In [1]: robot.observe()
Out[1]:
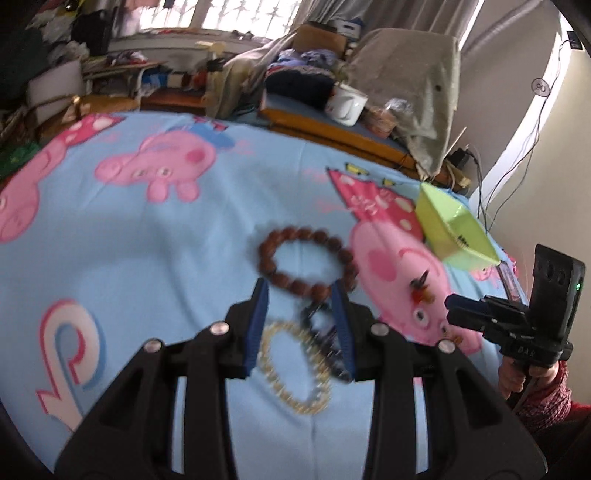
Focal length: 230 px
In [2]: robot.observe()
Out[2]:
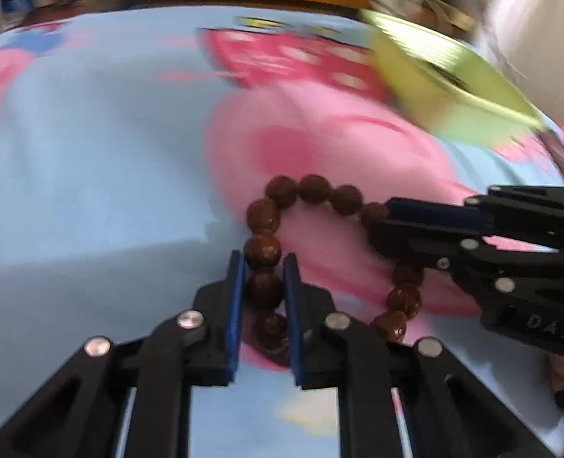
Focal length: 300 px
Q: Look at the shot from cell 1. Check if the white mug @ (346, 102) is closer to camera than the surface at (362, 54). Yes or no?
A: Yes
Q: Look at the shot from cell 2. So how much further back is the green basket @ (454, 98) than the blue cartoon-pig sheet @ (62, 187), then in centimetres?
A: 4.7
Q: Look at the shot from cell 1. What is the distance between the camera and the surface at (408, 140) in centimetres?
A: 53.9
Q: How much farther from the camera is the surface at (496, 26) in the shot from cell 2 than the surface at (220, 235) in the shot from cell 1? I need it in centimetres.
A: 21.4
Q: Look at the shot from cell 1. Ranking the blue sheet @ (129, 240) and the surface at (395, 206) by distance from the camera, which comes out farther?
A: surface at (395, 206)
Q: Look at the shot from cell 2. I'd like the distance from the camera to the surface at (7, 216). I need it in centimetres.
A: 10.8
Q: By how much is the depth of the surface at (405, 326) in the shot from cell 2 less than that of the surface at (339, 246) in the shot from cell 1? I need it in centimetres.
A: 11.5
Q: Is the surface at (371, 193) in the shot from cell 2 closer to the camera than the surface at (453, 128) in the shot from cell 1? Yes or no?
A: Yes
